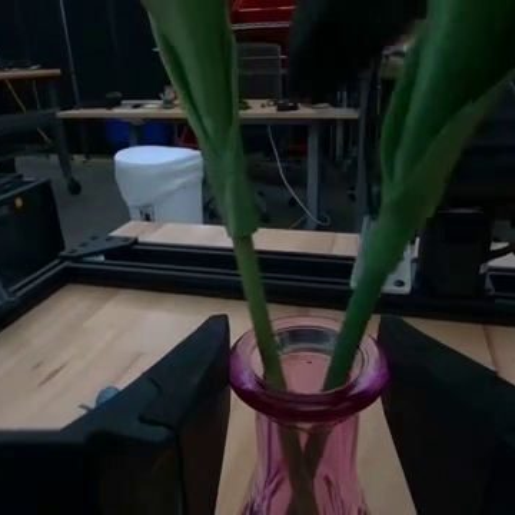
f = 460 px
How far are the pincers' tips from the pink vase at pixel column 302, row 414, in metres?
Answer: The gap is 0.026 metres.
